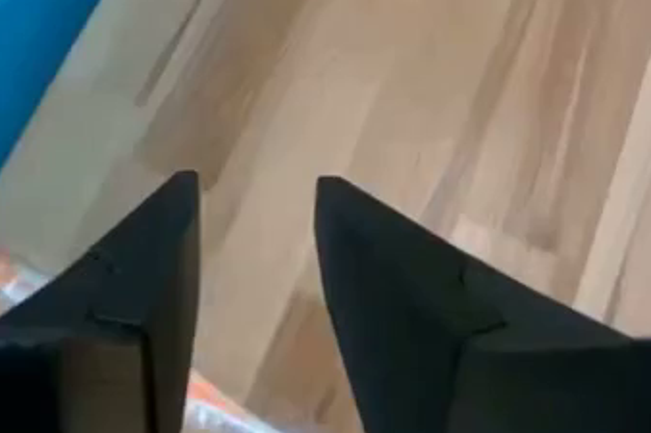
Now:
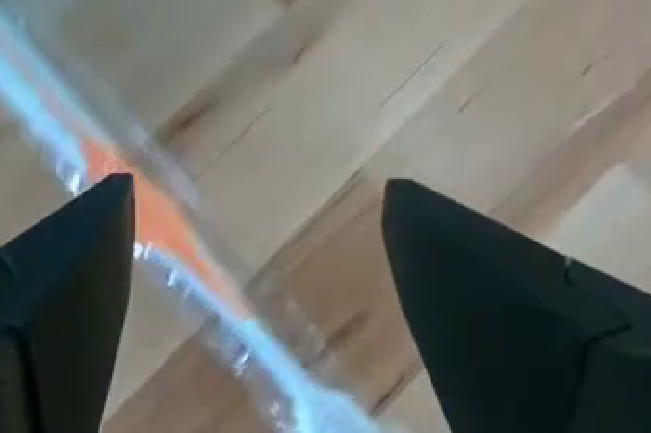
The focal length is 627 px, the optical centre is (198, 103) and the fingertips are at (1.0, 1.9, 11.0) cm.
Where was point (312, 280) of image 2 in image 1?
[288, 377]
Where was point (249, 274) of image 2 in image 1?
[246, 389]
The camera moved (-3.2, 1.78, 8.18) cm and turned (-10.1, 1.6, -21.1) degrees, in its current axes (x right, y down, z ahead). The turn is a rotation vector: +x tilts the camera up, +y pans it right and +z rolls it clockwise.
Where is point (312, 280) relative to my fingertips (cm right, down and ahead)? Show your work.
In image 1: (288, 377)
Lens distortion: small
With the camera's turn undone = (288, 377) rotated by (10.1, -1.6, 21.1) degrees = (187, 265)
Shift in x = 187 - 312 = -125 px
Pixels from centre = 187 - 198 = -11 px
Depth = (focal length × move right - pixels from centre × move ahead) / shift = (627 × (-3.2) - (-11) × 8.18) / (-125) = (-2006.4 - (-89.98)) / (-125) = -1916.42 / (-125) = 15.3 cm
Right of the camera = (x - centre x) × depth / focal length = (312 - 198) × 15.3 / 627 = 2.8 cm
Down from the camera = (y - centre y) × depth / focal length = (280 - 103) × 15.3 / 627 = 4.3 cm
From the fingertips = (right, down, depth) - fingertips = (2.8, 4.3, 15.3) - (1.0, 1.9, 11.0) = (1.8, 2.4, 4.3) cm
Would the fingertips close on that exact spot? no
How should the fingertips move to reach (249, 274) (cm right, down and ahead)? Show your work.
In image 1: (246, 389)
Lens distortion: small
With the camera's turn undone = (246, 389) rotated by (10.1, -1.6, 21.1) degrees = (146, 262)
Shift in x = 146 - 249 = -103 px
Pixels from centre = 146 - 198 = -52 px
Depth = (focal length × move right - pixels from centre × move ahead) / shift = (627 × (-3.2) - (-52) × 8.18) / (-103) = (-2006.4 - (-425.36)) / (-103) = -1581.04 / (-103) = 15.3 cm
Right of the camera = (x - centre x) × depth / focal length = (249 - 198) × 15.3 / 627 = 1.2 cm
Down from the camera = (y - centre y) × depth / focal length = (274 - 103) × 15.3 / 627 = 4.2 cm
From the fingertips = (right, down, depth) - fingertips = (1.2, 4.2, 15.3) - (1.0, 1.9, 11.0) = (0.2, 2.3, 4.3) cm
Would the fingertips close on that exact spot? no
